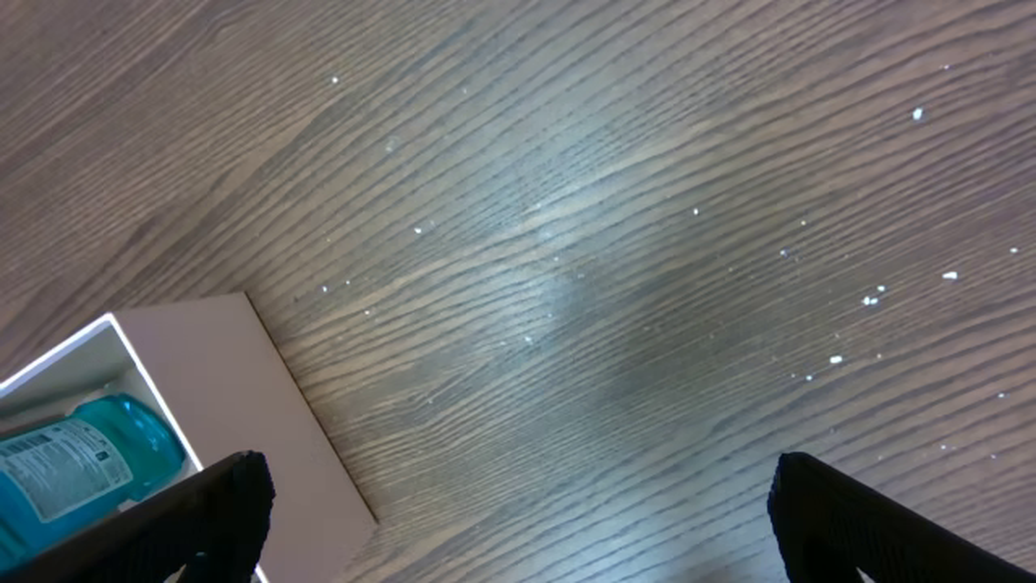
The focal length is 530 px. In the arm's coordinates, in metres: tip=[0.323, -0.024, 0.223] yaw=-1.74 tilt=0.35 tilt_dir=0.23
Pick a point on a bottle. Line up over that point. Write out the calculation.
Bottle: pixel (84, 463)
Spot straight below the gripper: (568, 308)
Gap right in the picture ≈ -0.293 m
Gap up in the picture ≈ -0.097 m
Picture right, in the arm's axes = (cos(yaw), sin(yaw)) = (cos(-1.74), sin(-1.74)) = (-0.168, -0.986)
Picture up, in the arm's axes = (-sin(yaw), cos(yaw)) = (0.986, -0.168)
Move = gap right · picture right + gap up · picture up = -0.293 · (-0.168, -0.986) + (-0.097) · (0.986, -0.168) = (-0.046, 0.305) m
Goal = tip + move = (0.323, -0.024) + (-0.046, 0.305) = (0.277, 0.281) m
Distance to move = √((-0.046)² + 0.305²) = 0.308 m
Already lined up (within 0.02 m)? 0.308 ≥ 0.02, so no
